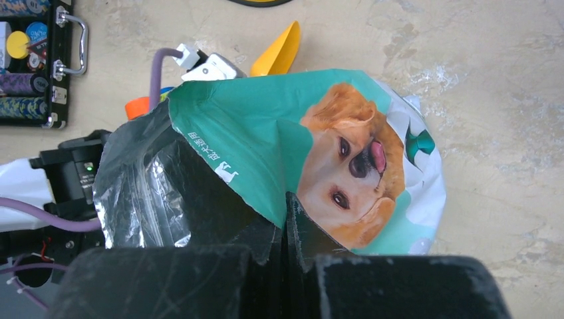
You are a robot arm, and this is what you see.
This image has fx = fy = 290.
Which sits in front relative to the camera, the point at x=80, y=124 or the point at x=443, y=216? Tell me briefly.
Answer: The point at x=443, y=216, I think.
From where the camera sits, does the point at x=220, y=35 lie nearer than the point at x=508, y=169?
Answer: No
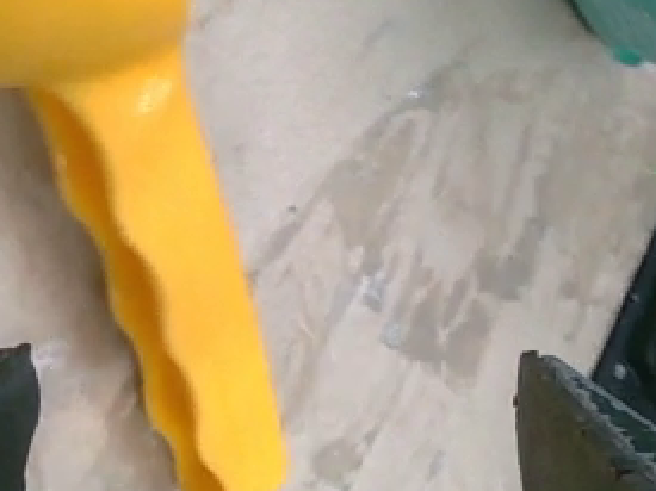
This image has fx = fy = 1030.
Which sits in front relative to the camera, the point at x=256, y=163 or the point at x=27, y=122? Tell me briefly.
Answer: The point at x=27, y=122, I think.
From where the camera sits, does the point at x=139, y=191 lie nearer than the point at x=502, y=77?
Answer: Yes
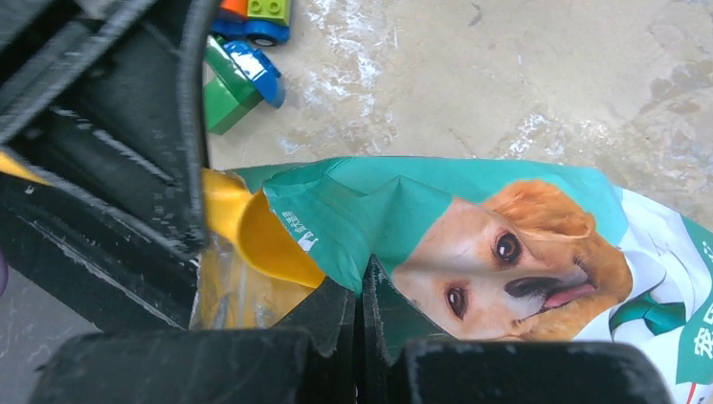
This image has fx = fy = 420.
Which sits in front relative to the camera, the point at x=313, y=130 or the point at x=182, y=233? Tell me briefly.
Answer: The point at x=182, y=233, I think.
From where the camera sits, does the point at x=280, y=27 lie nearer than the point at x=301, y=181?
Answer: No
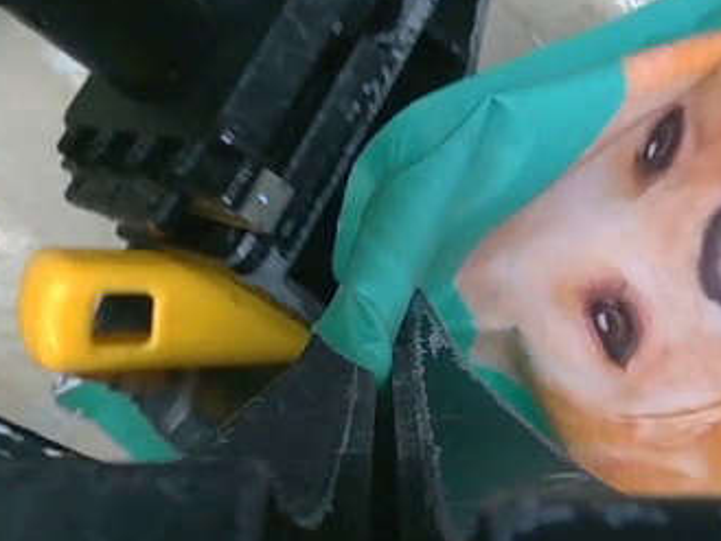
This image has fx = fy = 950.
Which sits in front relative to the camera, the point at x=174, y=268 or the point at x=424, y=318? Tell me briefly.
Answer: The point at x=424, y=318, I think.
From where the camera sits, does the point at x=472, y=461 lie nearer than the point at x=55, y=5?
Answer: Yes
